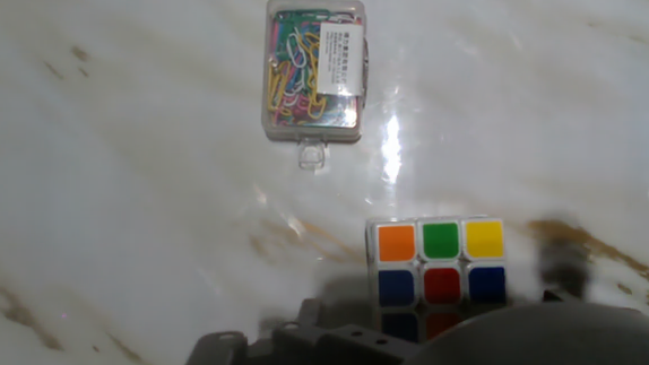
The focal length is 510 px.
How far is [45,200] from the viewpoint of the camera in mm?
284

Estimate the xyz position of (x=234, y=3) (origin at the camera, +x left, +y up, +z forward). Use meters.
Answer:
(0.049, 0.098, 0.283)

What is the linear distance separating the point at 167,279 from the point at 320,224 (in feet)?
0.28

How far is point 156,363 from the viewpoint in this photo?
0.27 m

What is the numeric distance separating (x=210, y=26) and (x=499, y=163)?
0.17 metres

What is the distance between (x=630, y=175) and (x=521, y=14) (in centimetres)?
10.3

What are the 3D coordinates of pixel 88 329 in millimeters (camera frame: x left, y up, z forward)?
(125, -78, 278)

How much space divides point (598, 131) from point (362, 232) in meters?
0.14

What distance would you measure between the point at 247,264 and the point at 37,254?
113 millimetres

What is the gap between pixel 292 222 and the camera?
0.27 m

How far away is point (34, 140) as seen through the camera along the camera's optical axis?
286 mm

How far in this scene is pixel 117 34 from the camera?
0.29 m

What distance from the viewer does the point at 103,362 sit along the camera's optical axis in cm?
27.6

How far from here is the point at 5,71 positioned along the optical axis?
290 millimetres

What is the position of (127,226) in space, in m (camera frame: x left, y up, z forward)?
(0.106, -0.024, 0.280)

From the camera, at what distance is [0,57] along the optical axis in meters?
0.29

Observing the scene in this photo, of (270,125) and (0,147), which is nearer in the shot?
(270,125)

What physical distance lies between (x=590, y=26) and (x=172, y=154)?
235mm

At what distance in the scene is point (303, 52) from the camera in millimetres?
257

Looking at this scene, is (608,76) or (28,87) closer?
(608,76)

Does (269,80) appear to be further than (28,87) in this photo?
No
